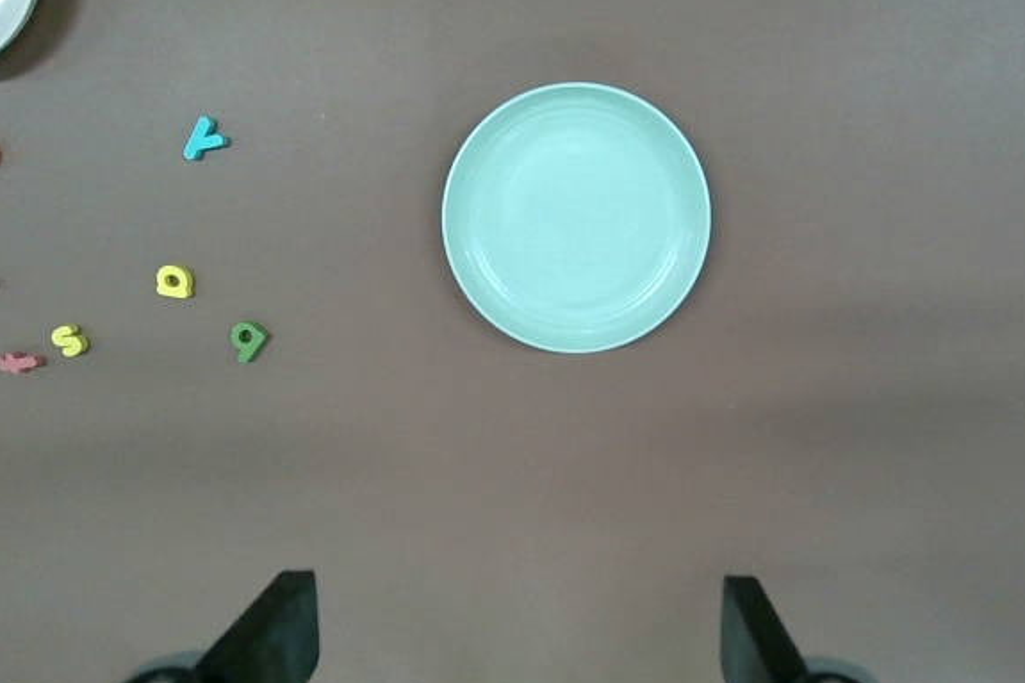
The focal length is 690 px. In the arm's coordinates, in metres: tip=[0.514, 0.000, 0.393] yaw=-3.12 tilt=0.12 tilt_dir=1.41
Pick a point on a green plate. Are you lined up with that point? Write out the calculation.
Green plate: at (576, 195)
Going straight down, the gripper lands at: (563, 300)
Offset right in the picture ≈ 0.012 m
Offset up in the picture ≈ 0.082 m
Picture right, in the arm's axes = (cos(yaw), sin(yaw)) = (cos(-3.12), sin(-3.12)) = (-1.000, -0.022)
Picture up, in the arm's axes = (-sin(yaw), cos(yaw)) = (0.022, -1.000)
Move = offset right · picture right + offset up · picture up = 0.012 · (-1.000, -0.022) + 0.082 · (0.022, -1.000) = (-0.010, -0.082) m
Goal = tip + move = (0.514, 0.000) + (-0.010, -0.082) = (0.504, -0.082) m
Length of the move = √((-0.010)² + (-0.082)²) = 0.083 m
Lined up (within 0.02 m)? 0.083 ≥ 0.02, so no
